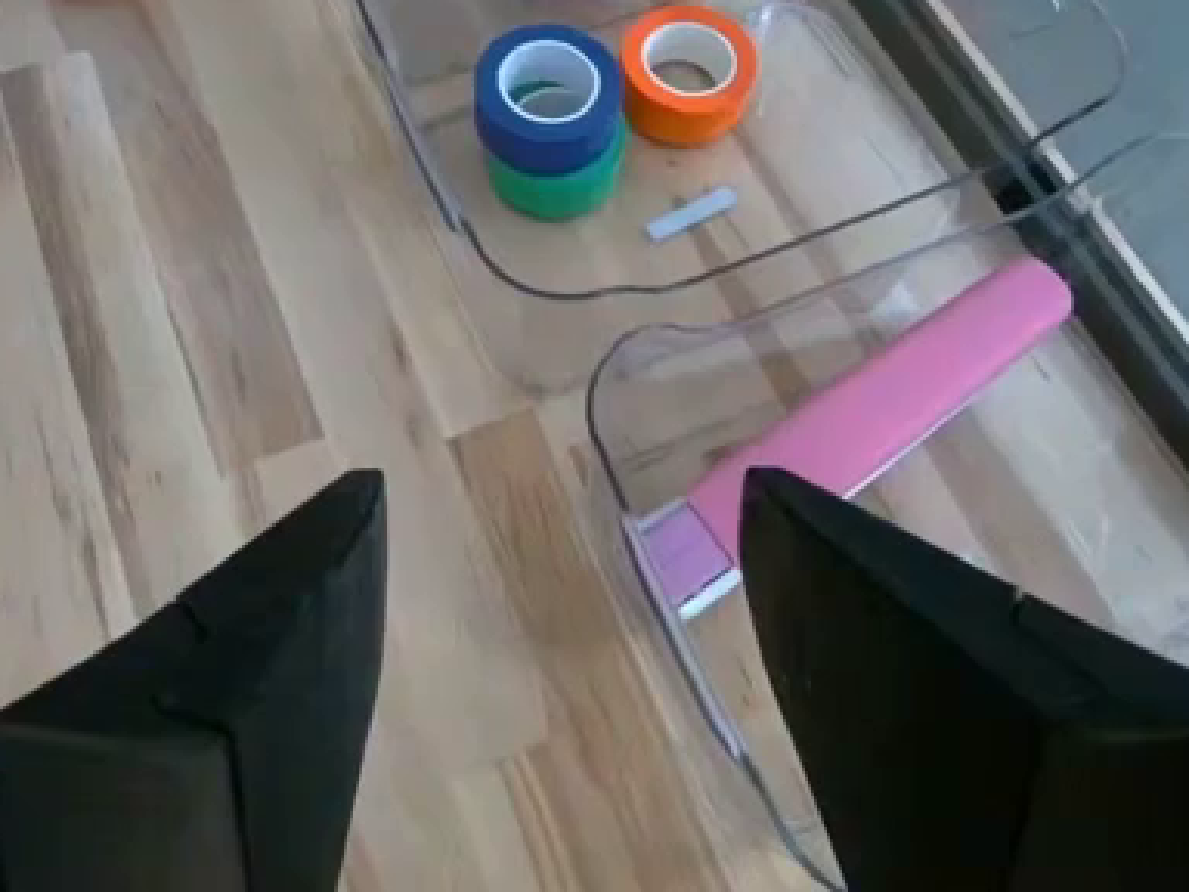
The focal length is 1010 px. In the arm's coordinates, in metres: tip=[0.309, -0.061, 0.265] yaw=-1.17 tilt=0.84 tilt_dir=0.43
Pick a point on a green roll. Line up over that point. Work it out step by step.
Green roll: pixel (549, 196)
Spot straight below the gripper: (526, 750)
Offset right in the picture: about 0.013 m
Offset up in the picture: about 0.219 m
Picture right, in the arm's axes = (cos(yaw), sin(yaw)) = (cos(-1.17), sin(-1.17)) = (0.390, -0.921)
Picture up, in the arm's axes = (-sin(yaw), cos(yaw)) = (0.921, 0.390)
Move = offset right * picture right + offset up * picture up = 0.013 * (0.390, -0.921) + 0.219 * (0.921, 0.390) = (0.207, 0.073) m
New position = tip + move = (0.309, -0.061) + (0.207, 0.073) = (0.516, 0.012) m
Distance to move = sqrt(0.207^2 + 0.073^2) = 0.219 m
Already lined up (within 0.02 m)? 0.219 >= 0.02, so no
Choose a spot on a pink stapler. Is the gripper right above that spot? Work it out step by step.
Pink stapler: pixel (859, 425)
Spot straight below the gripper: (526, 750)
Offset right in the picture: about 0.111 m
Offset up in the picture: about 0.094 m
Picture right, in the arm's axes = (cos(yaw), sin(yaw)) = (cos(-1.17), sin(-1.17)) = (0.390, -0.921)
Picture up, in the arm's axes = (-sin(yaw), cos(yaw)) = (0.921, 0.390)
Move = offset right * picture right + offset up * picture up = 0.111 * (0.390, -0.921) + 0.094 * (0.921, 0.390) = (0.130, -0.066) m
New position = tip + move = (0.309, -0.061) + (0.130, -0.066) = (0.439, -0.127) m
Distance to move = sqrt(0.130^2 + (-0.066)^2) = 0.146 m
Lined up (within 0.02 m)? 0.146 >= 0.02, so no
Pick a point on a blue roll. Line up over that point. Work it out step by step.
Blue roll: pixel (543, 66)
Spot straight below the gripper: (526, 750)
Offset right in the picture: about 0.009 m
Offset up in the picture: about 0.263 m
Picture right, in the arm's axes = (cos(yaw), sin(yaw)) = (cos(-1.17), sin(-1.17)) = (0.390, -0.921)
Picture up, in the arm's axes = (-sin(yaw), cos(yaw)) = (0.921, 0.390)
Move = offset right * picture right + offset up * picture up = 0.009 * (0.390, -0.921) + 0.263 * (0.921, 0.390) = (0.246, 0.094) m
New position = tip + move = (0.309, -0.061) + (0.246, 0.094) = (0.555, 0.033) m
Distance to move = sqrt(0.246^2 + 0.094^2) = 0.263 m
Already lined up (within 0.02 m)? 0.263 >= 0.02, so no
